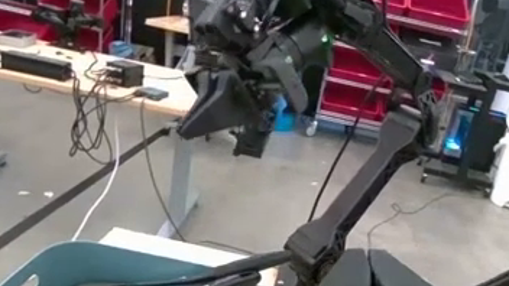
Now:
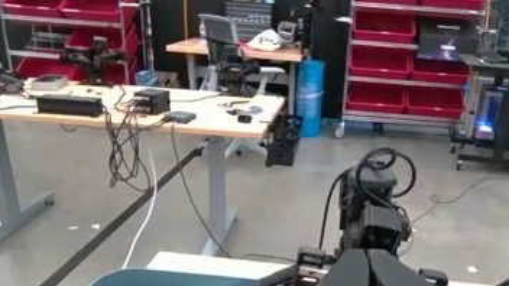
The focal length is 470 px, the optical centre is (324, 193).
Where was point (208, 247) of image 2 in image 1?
[165, 229]
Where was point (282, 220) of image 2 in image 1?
[243, 211]
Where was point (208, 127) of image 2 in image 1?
[179, 107]
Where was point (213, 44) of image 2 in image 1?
[194, 24]
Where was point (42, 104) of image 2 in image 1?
[6, 60]
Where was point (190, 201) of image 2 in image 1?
[151, 180]
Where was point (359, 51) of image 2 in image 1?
[340, 53]
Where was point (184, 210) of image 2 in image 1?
[144, 188]
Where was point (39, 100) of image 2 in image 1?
[3, 55]
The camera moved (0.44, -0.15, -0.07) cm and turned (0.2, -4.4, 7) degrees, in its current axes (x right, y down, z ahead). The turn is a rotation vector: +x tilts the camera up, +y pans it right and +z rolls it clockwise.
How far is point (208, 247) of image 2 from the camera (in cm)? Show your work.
Same point in image 1: (165, 229)
Lens distortion: small
Corrected for the turn = (165, 229) rotated by (-0.2, 4.4, -7) degrees = (210, 246)
Parallax in x = 210 - 208 = 2 px, too small to triangulate
Depth by eye ~ 253.4 cm
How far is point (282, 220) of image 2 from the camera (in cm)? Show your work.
Same point in image 1: (243, 211)
Lens distortion: small
Corrected for the turn = (243, 211) rotated by (-0.2, 4.4, -7) degrees = (283, 220)
Parallax in x = 283 - 282 = 1 px, too small to triangulate
Depth by eye ~ 302.7 cm
